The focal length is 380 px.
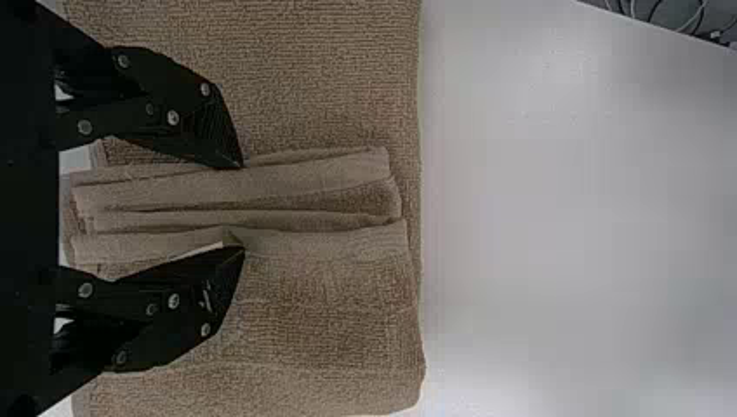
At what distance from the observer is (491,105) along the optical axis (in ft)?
0.78

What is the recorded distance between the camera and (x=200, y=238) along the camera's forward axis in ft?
0.70

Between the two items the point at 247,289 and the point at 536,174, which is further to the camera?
the point at 536,174

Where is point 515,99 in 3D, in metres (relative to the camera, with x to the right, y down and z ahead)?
(0.090, -0.068, 0.240)

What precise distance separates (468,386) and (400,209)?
0.15 metres

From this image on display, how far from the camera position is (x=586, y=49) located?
0.24m

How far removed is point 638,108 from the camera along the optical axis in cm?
26.0

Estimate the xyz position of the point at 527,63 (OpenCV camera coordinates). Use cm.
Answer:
(9.7, -9.1, 23.7)

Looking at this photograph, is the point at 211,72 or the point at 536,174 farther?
the point at 536,174

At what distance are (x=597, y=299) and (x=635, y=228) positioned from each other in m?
0.06

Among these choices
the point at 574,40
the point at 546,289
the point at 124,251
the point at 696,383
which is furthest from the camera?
the point at 696,383

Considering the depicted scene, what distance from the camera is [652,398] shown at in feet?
1.03

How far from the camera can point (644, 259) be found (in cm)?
28.5

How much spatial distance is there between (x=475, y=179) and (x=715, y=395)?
0.30m

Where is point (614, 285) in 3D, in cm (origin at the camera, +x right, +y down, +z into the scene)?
(18.2, 6.0, 28.4)

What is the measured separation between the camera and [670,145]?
10.64 inches

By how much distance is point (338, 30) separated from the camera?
0.21m

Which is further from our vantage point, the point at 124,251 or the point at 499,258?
the point at 499,258

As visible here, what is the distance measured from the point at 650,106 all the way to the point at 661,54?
0.04 m

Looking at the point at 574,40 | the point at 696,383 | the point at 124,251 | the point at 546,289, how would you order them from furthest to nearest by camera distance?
the point at 696,383
the point at 546,289
the point at 574,40
the point at 124,251

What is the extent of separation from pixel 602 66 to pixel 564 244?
0.401ft

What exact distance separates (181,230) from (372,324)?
0.12 m

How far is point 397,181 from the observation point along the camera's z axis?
229 millimetres
